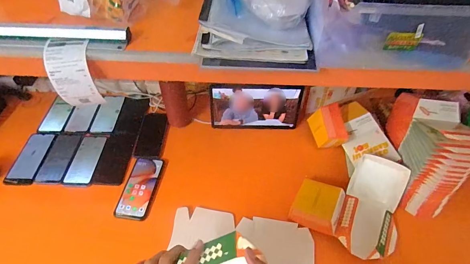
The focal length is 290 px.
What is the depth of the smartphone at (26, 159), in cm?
79.9
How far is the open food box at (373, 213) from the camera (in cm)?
66.4
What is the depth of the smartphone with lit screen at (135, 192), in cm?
73.9
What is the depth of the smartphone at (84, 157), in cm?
79.1
